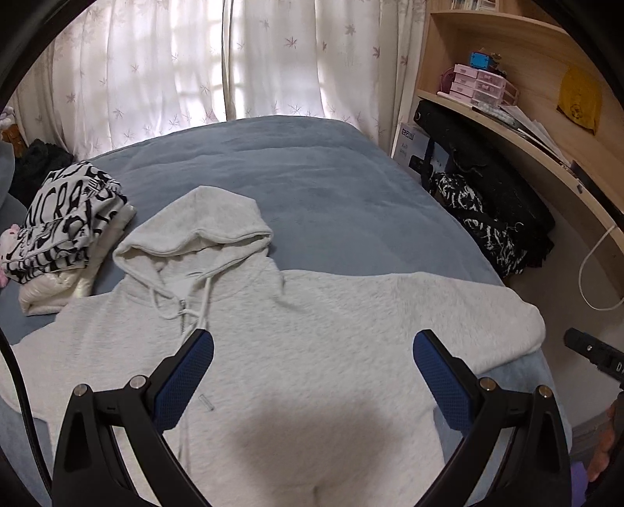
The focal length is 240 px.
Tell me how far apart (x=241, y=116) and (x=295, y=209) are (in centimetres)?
86.4

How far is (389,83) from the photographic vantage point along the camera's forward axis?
2.773 feet

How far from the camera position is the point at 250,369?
0.28 metres

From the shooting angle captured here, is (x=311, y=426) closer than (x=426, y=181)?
Yes

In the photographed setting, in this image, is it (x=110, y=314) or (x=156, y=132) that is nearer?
(x=110, y=314)

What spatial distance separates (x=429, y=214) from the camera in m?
0.54

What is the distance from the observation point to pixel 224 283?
0.36m

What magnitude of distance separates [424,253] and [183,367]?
46.8cm

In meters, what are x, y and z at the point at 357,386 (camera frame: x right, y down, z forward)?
(0.057, 0.148, 0.265)

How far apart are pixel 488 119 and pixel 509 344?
0.72 meters

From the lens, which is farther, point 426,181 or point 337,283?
point 426,181

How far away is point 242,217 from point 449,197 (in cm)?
76.7

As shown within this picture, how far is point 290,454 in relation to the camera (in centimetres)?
20.9

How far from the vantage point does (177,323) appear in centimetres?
30.7

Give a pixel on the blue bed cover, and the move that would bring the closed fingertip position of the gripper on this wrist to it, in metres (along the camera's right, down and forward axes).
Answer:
[312, 179], offset (0.004, -0.255, 0.461)

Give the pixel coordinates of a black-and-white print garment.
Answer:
(58, 230)

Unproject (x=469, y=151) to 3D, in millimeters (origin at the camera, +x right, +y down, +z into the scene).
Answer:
(578, -414, 663)

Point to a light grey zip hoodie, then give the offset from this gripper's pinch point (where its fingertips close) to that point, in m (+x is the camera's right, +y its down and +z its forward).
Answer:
(304, 351), offset (-0.008, 0.076, 0.163)

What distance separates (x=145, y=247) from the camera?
349 millimetres

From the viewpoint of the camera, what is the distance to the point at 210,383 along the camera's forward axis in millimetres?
259
